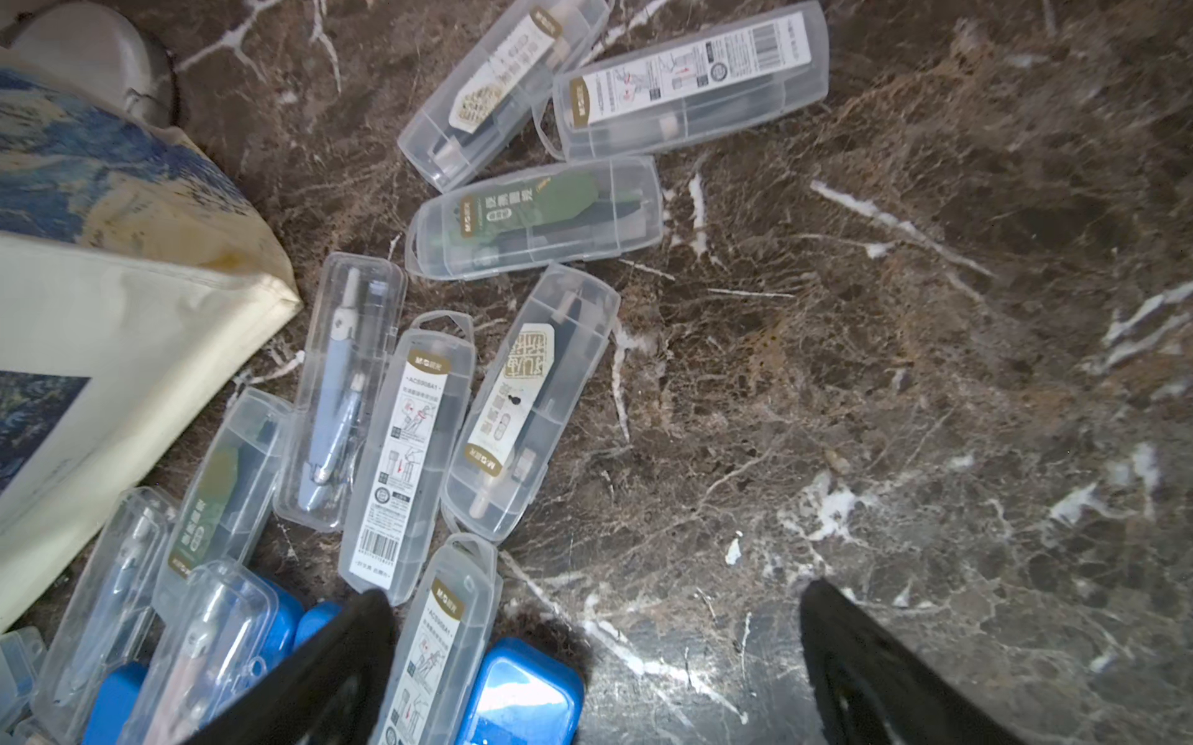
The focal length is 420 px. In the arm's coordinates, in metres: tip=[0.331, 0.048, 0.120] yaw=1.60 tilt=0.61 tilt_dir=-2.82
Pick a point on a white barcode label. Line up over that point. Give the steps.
White barcode label: pixel (702, 66)
Spot straight below the gripper: (642, 511)
Error right in the picture ~ 0.032 m
Error up in the picture ~ 0.194 m
Picture right, in the arm's axes = (cos(yaw), sin(yaw)) = (cos(1.60), sin(1.60)) = (-0.029, 1.000)
Picture up, in the arm's axes = (-sin(yaw), cos(yaw)) = (-1.000, -0.029)
Move = error right * picture right + error up * picture up = 0.032 * (-0.029, 1.000) + 0.194 * (-1.000, -0.029) = (-0.195, 0.026) m
Target = tip + move = (0.331, 0.048) + (-0.195, 0.026) = (0.136, 0.074) m
Length of the move = sqrt((-0.195)**2 + 0.026**2) = 0.197 m
Lined up already (within 0.02 m)? 0.197 >= 0.02, so no
